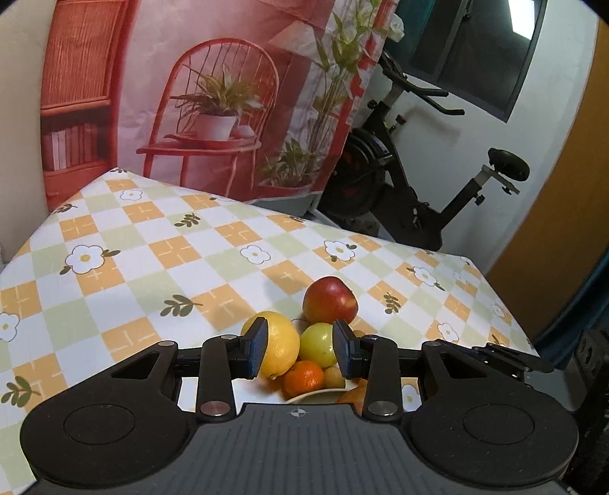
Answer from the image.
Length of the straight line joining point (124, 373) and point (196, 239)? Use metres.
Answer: 0.331 m.
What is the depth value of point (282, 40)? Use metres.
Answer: 0.711 m.
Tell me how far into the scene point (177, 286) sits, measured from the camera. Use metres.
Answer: 0.307 m.
